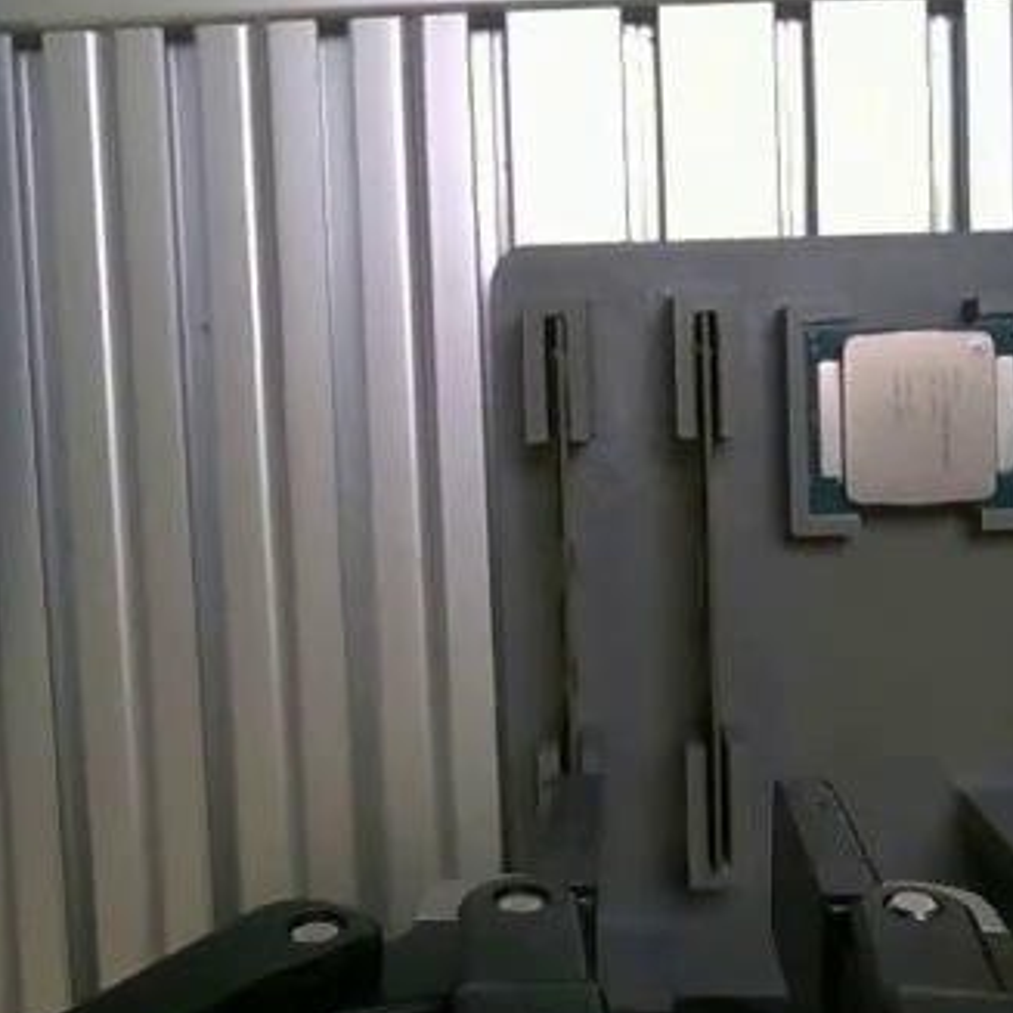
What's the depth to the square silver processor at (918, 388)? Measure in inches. ~11.7 inches
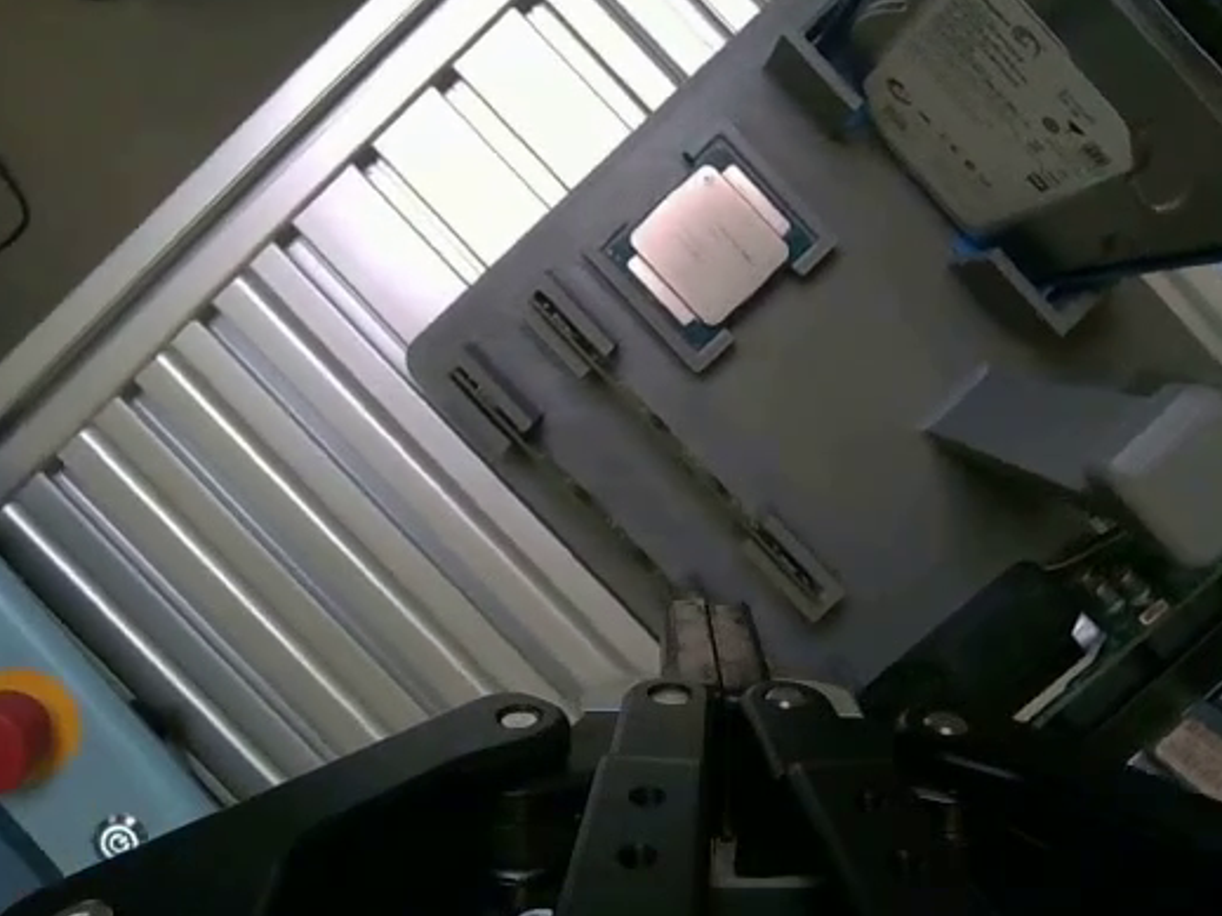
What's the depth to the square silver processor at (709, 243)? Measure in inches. ~12.0 inches
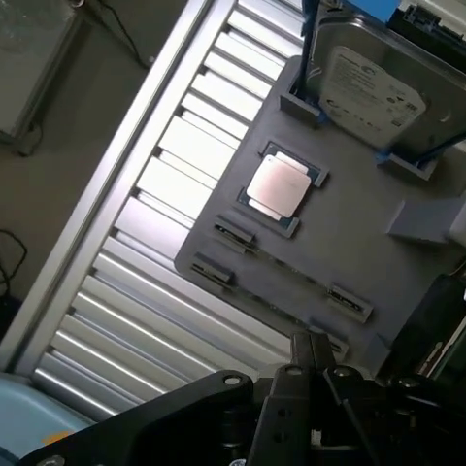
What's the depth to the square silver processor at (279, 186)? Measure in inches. ~12.0 inches
